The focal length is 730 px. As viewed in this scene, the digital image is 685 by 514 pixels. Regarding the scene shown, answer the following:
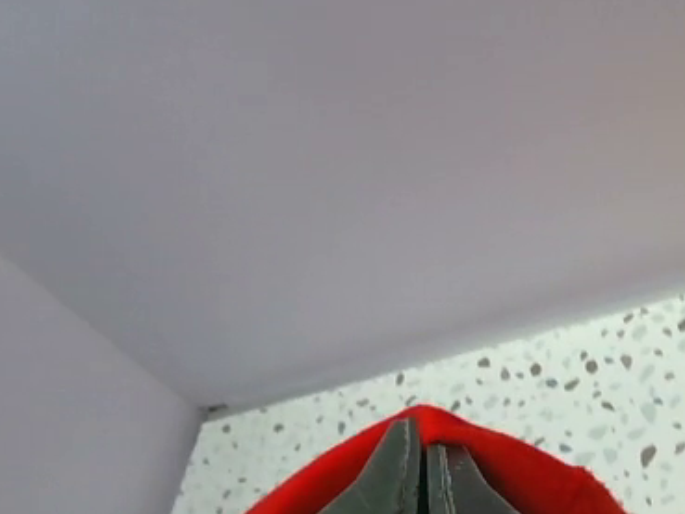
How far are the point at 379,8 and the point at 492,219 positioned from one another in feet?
0.855

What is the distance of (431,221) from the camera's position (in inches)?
32.73

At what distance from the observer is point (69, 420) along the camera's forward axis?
1034 mm

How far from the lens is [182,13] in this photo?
0.721m

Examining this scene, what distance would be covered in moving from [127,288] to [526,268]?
535 mm

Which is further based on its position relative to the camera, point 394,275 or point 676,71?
point 394,275

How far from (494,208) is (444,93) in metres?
0.148

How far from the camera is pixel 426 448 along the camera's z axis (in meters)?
0.119

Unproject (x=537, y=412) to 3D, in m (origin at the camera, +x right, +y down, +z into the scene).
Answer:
(0.220, 0.176, 0.797)

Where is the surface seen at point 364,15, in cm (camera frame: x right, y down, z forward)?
(2.2, -21.4, 68.2)

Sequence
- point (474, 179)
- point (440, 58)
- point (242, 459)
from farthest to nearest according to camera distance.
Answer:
point (242, 459), point (474, 179), point (440, 58)

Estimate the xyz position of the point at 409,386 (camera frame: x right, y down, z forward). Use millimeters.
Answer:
(89, 172, 953)

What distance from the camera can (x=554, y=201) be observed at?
0.776m

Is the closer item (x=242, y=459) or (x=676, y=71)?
(x=676, y=71)

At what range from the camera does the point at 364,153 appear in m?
0.786

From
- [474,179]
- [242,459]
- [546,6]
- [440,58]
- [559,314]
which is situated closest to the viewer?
[546,6]

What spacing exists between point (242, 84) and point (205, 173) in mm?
132

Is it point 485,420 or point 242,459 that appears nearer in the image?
point 485,420

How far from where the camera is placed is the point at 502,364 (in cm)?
88.0

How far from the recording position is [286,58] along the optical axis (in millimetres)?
728

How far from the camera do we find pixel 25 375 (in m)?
1.008

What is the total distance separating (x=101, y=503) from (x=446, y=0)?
2.626 ft

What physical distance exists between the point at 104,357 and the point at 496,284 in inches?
23.61
